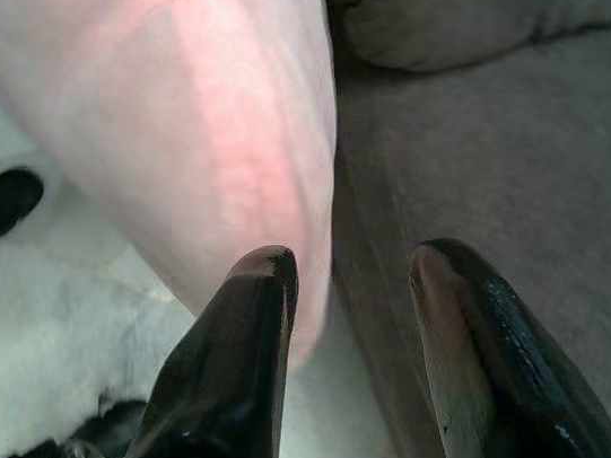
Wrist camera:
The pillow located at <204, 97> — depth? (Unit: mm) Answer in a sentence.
From the viewpoint of this photo, the pillow located at <204, 97> is 132 mm away.
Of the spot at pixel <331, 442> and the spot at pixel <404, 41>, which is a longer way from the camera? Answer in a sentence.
In terms of distance to the camera, between the spot at pixel <331, 442> and the spot at pixel <404, 41> the larger belongs to the spot at pixel <331, 442>.
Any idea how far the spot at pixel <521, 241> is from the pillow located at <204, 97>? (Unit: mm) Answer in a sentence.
The real-world distance between the spot at pixel <521, 241> and the pillow located at <204, 97> is approximately 263 mm.
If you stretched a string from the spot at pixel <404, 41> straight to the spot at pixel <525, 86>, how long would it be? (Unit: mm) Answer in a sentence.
The segment joining the spot at pixel <404, 41> and the spot at pixel <525, 86> has a length of 109 mm.
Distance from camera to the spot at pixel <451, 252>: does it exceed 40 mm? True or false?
True
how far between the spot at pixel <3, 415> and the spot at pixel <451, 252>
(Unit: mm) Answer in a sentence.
The real-world distance between the spot at pixel <3, 415> and the spot at pixel <451, 252> is approximately 704 mm.
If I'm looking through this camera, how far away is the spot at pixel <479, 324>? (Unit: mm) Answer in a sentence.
The camera depth at the spot at pixel <479, 324> is 68 mm.
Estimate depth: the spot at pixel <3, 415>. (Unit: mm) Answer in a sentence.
The distance from the camera to the spot at pixel <3, 415> is 602 mm.
